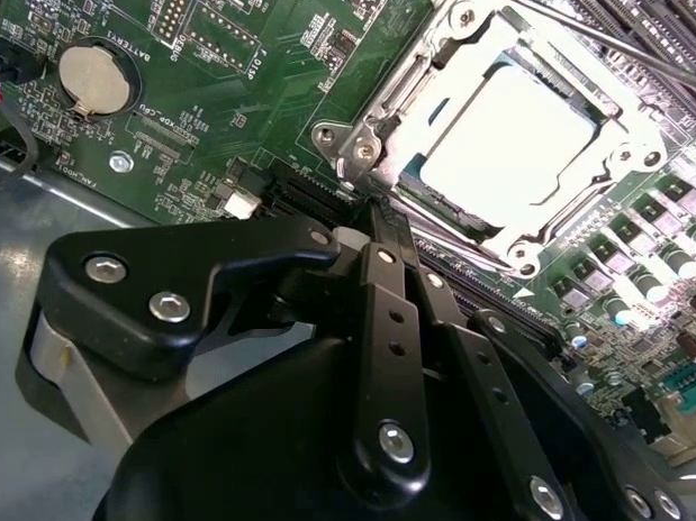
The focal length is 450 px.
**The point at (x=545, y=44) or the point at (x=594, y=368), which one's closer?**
The point at (x=545, y=44)

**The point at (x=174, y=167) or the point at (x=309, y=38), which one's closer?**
The point at (x=309, y=38)

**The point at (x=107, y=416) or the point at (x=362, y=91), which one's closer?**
The point at (x=107, y=416)

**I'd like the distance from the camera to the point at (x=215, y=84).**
13.6 cm

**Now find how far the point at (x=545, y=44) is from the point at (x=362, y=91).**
5.4 cm

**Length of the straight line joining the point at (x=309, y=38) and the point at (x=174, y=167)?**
6.3 cm

